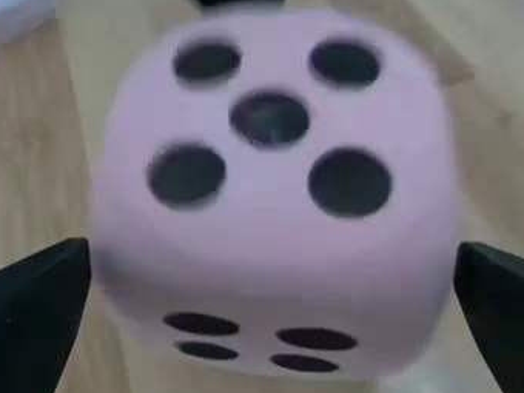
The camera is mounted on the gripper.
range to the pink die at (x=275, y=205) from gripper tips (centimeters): 1.9
